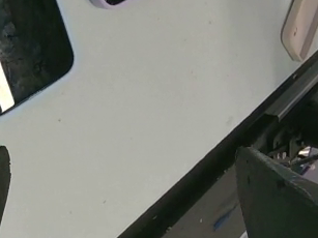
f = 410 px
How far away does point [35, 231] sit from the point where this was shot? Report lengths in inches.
approx. 10.9in

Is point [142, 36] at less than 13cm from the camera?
no

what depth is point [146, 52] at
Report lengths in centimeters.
approx. 32.2cm

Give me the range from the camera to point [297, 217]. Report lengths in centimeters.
approx. 9.9cm

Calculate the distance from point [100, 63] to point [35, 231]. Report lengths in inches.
approx. 5.0in

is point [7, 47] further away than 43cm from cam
no

